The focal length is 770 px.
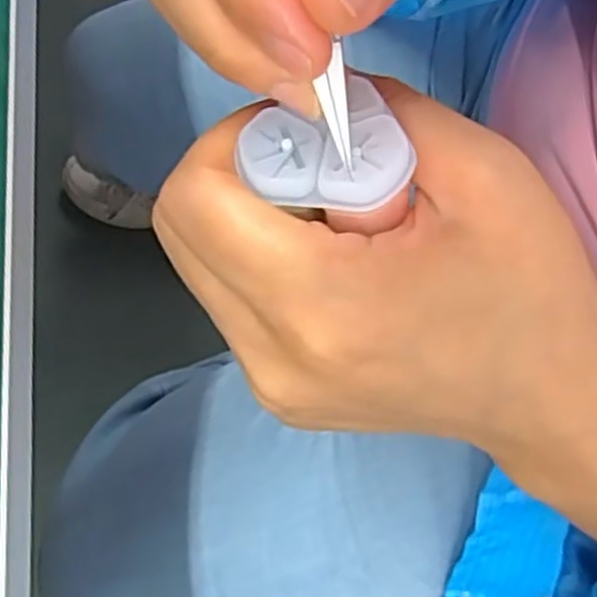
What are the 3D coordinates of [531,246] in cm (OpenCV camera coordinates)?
(5.1, -1.2, 16.8)

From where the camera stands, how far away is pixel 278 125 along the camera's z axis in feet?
0.538

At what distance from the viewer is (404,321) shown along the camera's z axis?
15.4cm

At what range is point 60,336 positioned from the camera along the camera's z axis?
88.3cm

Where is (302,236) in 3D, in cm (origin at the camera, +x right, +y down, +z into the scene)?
(0.1, -1.3, 15.3)

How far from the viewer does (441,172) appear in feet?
0.556

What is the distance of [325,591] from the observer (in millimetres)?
395

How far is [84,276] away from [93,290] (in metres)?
0.020

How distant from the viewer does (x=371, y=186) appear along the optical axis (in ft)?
0.507

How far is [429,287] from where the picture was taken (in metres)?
0.157

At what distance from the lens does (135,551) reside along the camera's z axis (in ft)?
1.334

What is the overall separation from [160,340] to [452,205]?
764 millimetres

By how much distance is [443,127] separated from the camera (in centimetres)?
17.1

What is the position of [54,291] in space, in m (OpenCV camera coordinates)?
(-0.277, -0.015, 0.894)

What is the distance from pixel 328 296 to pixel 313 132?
3.6cm
